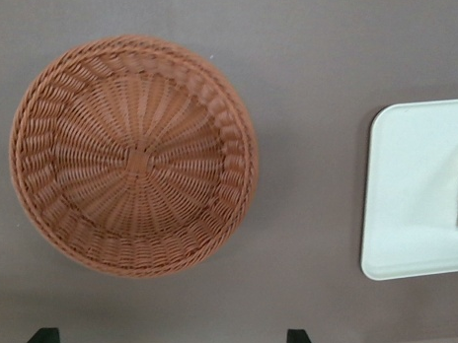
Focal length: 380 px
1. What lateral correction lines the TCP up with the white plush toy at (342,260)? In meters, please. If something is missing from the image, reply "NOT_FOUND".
NOT_FOUND
